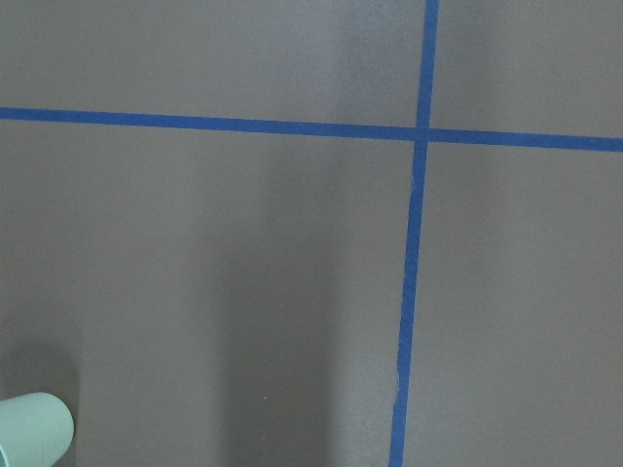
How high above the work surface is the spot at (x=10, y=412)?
5.5 centimetres
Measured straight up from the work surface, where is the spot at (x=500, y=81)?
0.0 centimetres
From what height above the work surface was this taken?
35.3 centimetres
